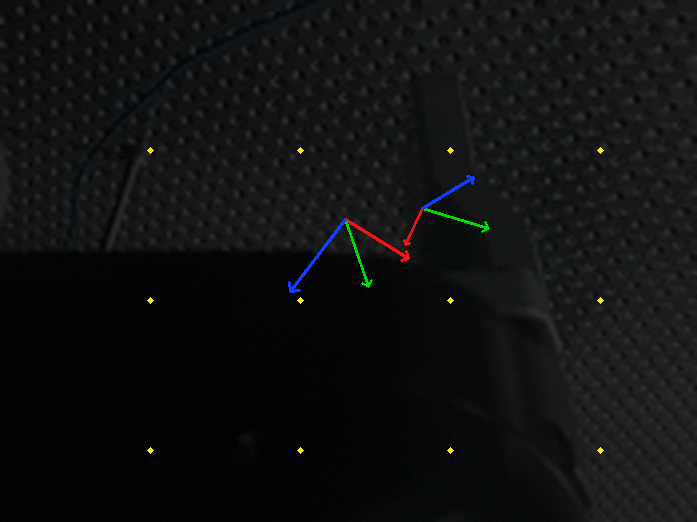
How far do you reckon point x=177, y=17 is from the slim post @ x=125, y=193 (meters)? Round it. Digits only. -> 0.13
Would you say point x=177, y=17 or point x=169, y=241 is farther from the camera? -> point x=169, y=241
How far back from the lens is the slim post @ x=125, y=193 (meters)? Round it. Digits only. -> 0.74
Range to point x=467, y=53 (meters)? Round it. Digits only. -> 0.64
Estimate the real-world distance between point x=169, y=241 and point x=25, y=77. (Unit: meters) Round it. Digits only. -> 0.16
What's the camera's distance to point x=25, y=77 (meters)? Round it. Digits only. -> 0.71
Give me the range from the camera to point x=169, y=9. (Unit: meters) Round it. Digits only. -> 0.65
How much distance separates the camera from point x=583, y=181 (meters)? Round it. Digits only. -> 0.72
